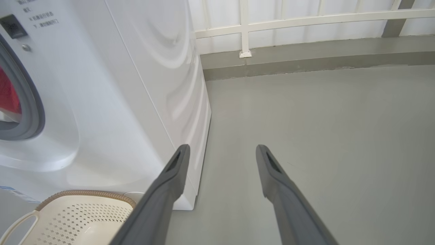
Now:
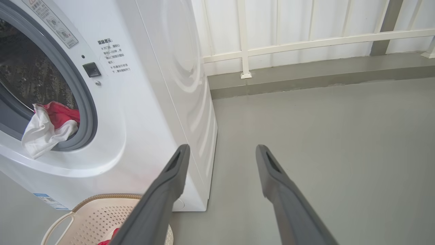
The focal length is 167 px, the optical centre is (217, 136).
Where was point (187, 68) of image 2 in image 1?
[168, 35]
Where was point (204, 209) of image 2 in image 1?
[190, 207]
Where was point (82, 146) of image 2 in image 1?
[33, 135]
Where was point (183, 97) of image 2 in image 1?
[160, 73]
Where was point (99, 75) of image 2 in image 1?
[24, 34]
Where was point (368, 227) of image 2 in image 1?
[377, 233]
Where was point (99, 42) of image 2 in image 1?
out of view
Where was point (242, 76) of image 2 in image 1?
[240, 55]
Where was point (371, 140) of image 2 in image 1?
[382, 131]
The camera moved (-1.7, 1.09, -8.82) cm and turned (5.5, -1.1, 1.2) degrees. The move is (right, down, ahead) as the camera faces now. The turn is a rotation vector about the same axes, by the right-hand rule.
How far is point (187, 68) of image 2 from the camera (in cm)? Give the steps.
Same point in image 1: (168, 35)
Lens distortion: small
Without the rotation = (168, 35) rotated by (-5.5, 1.1, -1.2) degrees = (172, 57)
Parallax in x = 172 - 187 = -15 px
Pixels from centre = 172 - 217 = -45 px
Depth = (focal length × move right - pixels from centre × move ahead) / parallax = (167 × (-1.7) - (-45) × (-8.82)) / (-15) = (-283.9 - 396.9) / (-15) = -680.8 / (-15) = 45.4 cm
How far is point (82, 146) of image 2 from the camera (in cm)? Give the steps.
Same point in image 1: (33, 135)
Lens distortion: too large to triangulate
Depth by eye ≈ 40.2 cm
